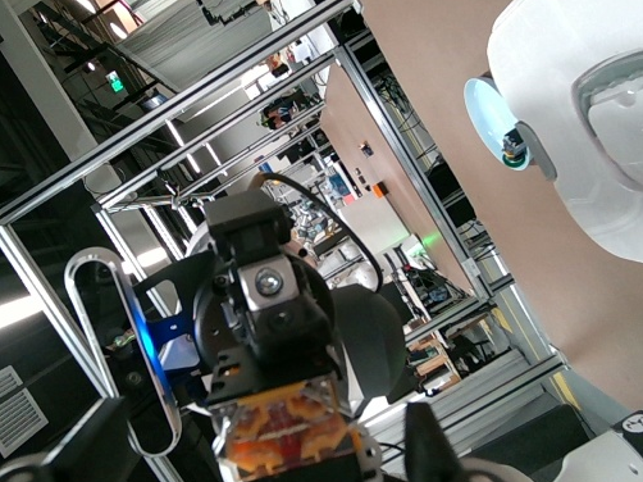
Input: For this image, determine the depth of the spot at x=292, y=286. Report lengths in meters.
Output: The camera is 0.215 m from the spot at x=292, y=286.
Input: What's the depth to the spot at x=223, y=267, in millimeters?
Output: 263 mm.
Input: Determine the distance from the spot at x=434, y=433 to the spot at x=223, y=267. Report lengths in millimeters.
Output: Around 160 mm.
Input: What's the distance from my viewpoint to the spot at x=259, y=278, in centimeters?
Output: The camera is 21.5 cm from the spot at x=259, y=278.
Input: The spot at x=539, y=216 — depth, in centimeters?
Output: 99.6 cm or so.
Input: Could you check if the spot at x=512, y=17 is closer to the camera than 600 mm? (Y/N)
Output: Y.
